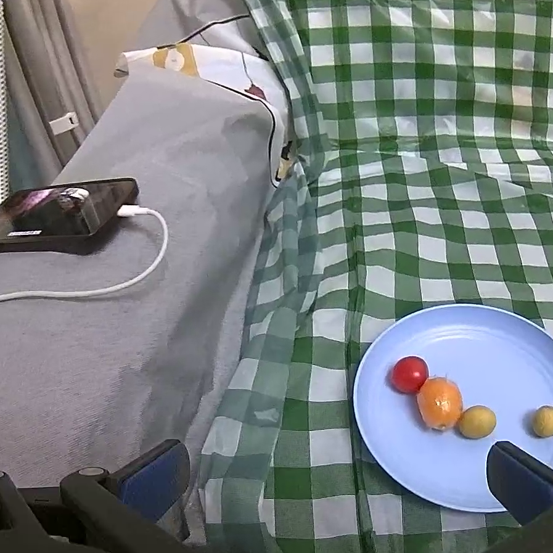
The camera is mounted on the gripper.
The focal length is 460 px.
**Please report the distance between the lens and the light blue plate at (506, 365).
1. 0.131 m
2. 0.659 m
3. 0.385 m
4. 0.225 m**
3.

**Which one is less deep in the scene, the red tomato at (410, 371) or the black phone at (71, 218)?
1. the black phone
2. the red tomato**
1.

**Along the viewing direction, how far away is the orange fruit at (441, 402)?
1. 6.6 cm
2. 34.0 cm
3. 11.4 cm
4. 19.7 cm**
2.

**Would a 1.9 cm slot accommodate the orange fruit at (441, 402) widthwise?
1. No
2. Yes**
1.

